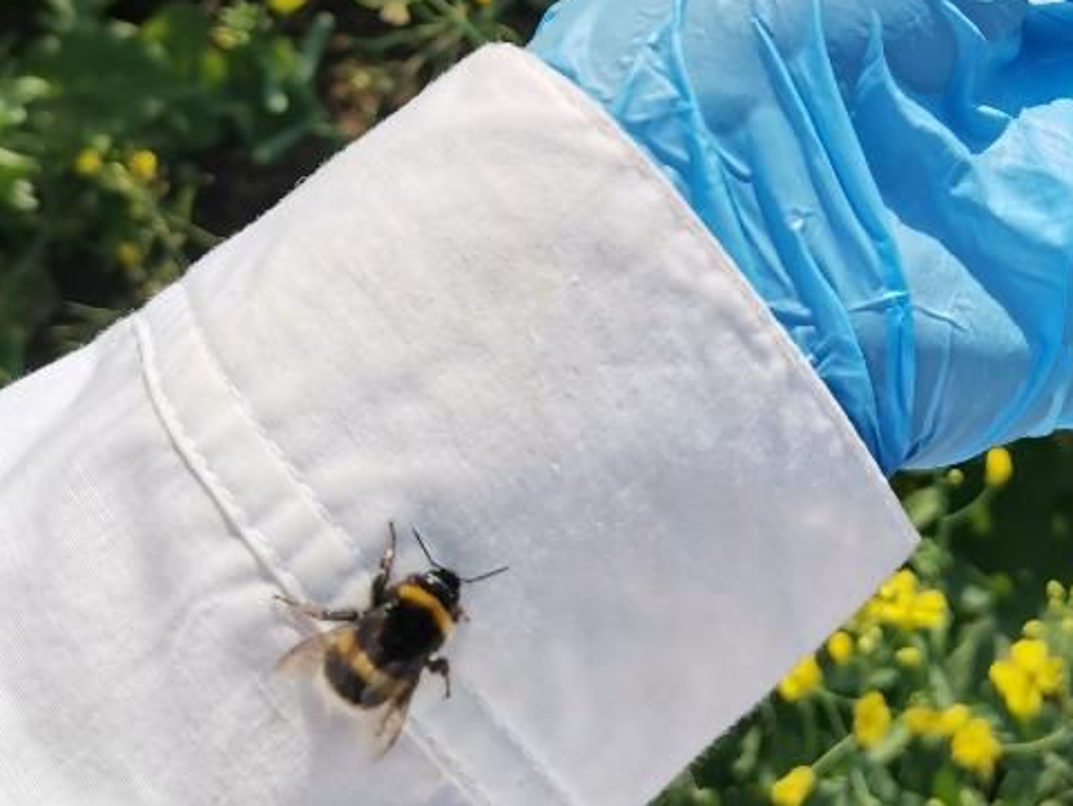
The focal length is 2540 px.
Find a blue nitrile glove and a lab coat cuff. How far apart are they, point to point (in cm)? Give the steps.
Blue nitrile glove: at (973, 112), depth ~ 44.3 cm
Lab coat cuff: at (525, 443), depth ~ 36.0 cm
Difference across the image ~ 8.3 cm
Depth difference = 44.3 - 36.0 = 8.3 cm
Straight-line distance = sqrt(difference across the image**2 + depth difference**2) = sqrt(8.3**2 + 8.3**2) = 11.7 cm
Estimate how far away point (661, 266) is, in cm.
36.9
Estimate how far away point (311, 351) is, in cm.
35.7
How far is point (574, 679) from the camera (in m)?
0.365
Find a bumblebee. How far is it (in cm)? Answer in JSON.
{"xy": [387, 639], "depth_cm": 33.9}
